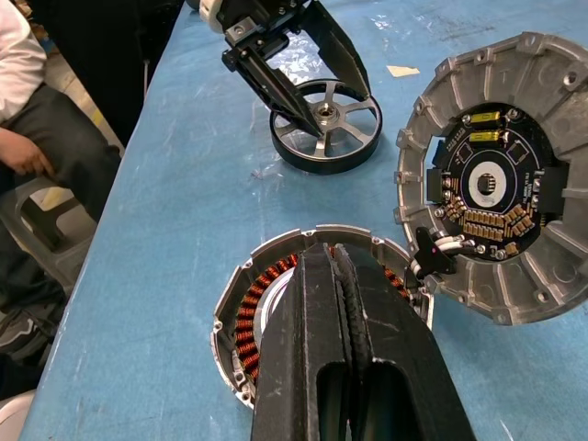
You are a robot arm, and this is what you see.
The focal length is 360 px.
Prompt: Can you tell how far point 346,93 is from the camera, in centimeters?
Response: approximately 29.0 cm

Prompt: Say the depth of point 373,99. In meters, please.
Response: approximately 0.276 m

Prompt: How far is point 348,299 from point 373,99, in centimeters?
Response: approximately 23.8 cm

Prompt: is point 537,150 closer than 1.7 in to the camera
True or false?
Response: false

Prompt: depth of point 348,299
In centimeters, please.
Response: approximately 7.1 cm

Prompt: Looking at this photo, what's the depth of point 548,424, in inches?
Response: approximately 5.5 in

